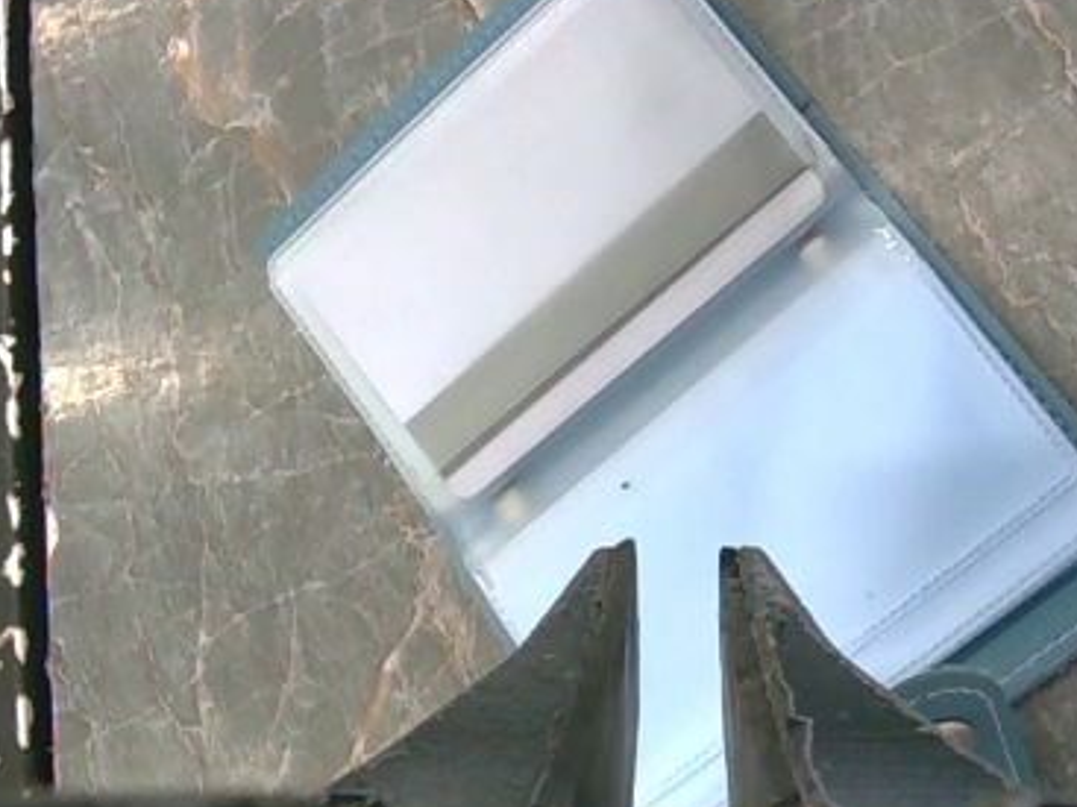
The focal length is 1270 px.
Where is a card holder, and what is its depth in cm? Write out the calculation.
Pixel: (714, 394)
Endpoints: (492, 611), (929, 242)
Apparent span = sqrt((929 - 492)^2 + (611 - 242)^2) = 572 px
Actual span: about 10.0 cm
Distance = focal length * actual span / apparent span = 1270 * 10.0 / 572 = 22.2 cm
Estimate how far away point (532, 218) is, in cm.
22.5
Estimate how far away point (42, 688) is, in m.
0.27
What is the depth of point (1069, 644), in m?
0.20
